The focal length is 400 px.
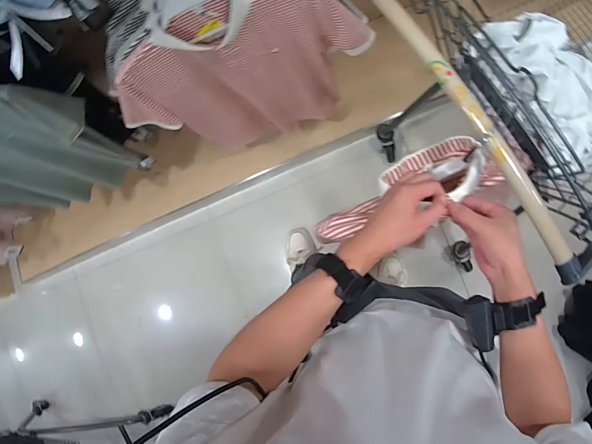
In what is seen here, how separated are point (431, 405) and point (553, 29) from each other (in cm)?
90.0

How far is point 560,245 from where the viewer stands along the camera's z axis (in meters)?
0.41

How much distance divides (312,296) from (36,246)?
69.85 inches

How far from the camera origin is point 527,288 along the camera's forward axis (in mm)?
409

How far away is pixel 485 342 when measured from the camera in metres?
0.43

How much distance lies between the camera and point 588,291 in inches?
46.40

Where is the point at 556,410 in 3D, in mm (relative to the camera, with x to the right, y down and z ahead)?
(301, 238, 360)

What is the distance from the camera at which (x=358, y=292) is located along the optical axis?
46.4 centimetres

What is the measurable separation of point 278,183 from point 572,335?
128.6cm

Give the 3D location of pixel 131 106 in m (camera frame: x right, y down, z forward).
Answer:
(-0.368, -0.247, 0.801)

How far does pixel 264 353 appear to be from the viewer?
0.40m

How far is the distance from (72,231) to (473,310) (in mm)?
1705

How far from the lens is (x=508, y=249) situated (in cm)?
42.0

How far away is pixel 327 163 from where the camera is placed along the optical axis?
56.58 inches

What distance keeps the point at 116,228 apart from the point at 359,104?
1.12m

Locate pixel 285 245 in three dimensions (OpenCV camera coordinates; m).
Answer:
(-0.037, 0.085, 1.429)

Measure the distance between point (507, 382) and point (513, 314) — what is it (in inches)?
3.56

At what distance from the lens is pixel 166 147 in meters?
1.41
